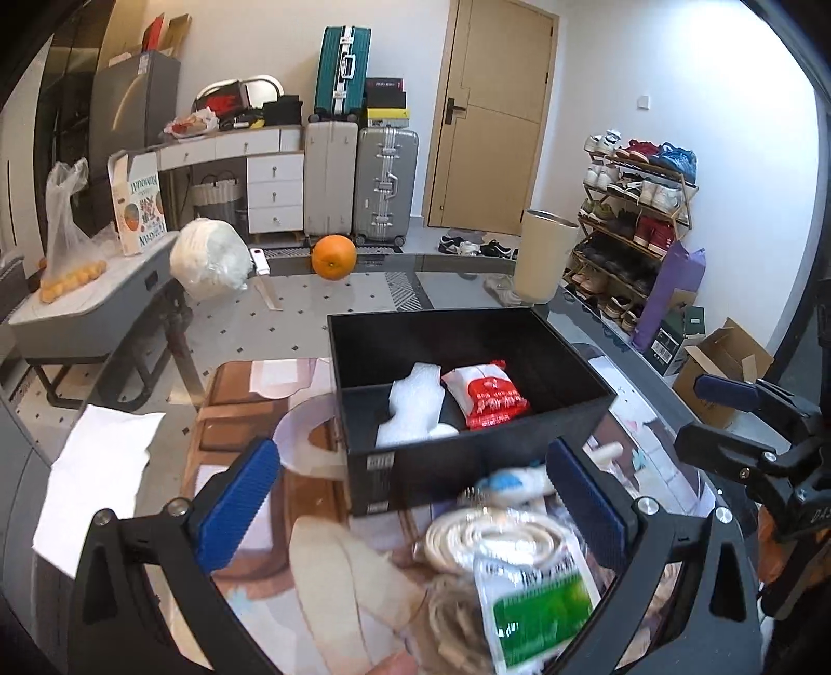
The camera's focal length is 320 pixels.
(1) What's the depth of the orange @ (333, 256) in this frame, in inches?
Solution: 15.9 in
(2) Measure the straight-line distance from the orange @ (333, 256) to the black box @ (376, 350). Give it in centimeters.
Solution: 21.3 cm
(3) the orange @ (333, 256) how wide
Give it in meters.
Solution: 0.061 m
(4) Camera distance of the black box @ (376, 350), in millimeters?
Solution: 246 mm
